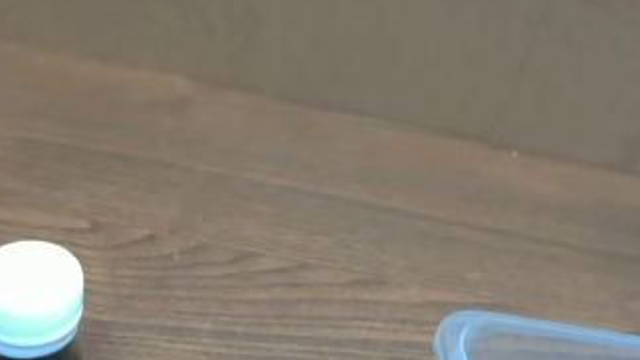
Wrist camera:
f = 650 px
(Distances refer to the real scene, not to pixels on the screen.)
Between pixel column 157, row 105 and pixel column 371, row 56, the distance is 19.9 centimetres.
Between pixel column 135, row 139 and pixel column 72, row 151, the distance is 5.2 centimetres.
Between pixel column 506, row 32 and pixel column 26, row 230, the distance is 43.6 centimetres.
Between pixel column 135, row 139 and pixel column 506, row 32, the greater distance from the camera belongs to pixel column 506, row 32.
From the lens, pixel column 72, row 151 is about 44.1 centimetres away.
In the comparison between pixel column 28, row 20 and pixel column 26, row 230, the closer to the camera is pixel column 26, row 230.
